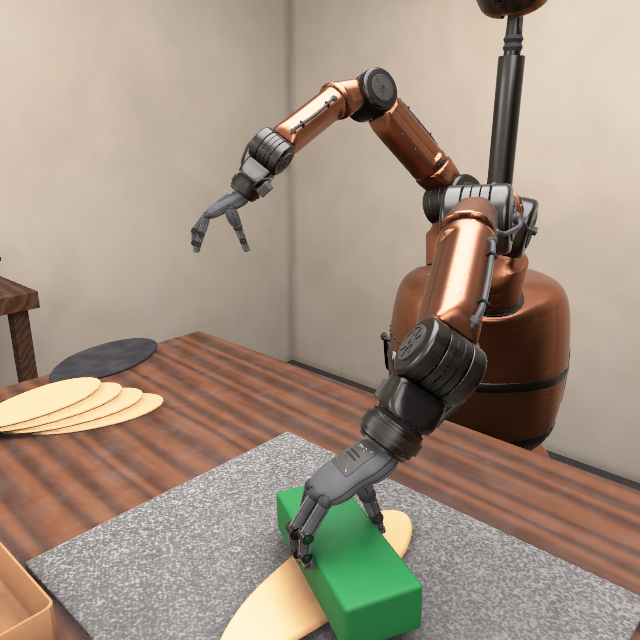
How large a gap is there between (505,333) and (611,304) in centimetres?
116.5

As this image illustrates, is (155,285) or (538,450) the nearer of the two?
(538,450)

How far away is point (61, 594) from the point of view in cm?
63.0

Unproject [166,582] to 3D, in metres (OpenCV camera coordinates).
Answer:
(-0.166, 0.285, 0.647)

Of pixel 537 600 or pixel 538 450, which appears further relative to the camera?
pixel 538 450

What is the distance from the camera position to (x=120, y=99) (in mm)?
2285

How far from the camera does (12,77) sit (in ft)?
6.538

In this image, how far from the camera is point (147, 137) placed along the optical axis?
2401 millimetres

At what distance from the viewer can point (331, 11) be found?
8.663 ft

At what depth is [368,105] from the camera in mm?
1279

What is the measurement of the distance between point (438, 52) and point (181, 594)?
2259 mm

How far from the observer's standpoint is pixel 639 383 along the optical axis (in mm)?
2112

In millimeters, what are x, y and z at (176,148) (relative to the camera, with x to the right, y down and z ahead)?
(-603, -721, 2510)

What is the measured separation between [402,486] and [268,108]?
238.4 cm

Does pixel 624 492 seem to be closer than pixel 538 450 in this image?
Yes

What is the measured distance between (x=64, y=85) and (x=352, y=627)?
215.2 centimetres

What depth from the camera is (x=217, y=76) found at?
2.585 m

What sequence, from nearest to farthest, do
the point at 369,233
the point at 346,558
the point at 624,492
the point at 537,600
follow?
the point at 346,558 < the point at 537,600 < the point at 624,492 < the point at 369,233

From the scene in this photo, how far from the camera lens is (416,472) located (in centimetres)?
86.8

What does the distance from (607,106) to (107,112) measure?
5.844 feet

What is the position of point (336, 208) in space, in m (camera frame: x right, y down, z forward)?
(0.079, -0.537, 2.875)

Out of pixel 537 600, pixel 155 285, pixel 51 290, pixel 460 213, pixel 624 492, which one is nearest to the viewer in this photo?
pixel 537 600

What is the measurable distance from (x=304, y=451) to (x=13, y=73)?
5.882 ft
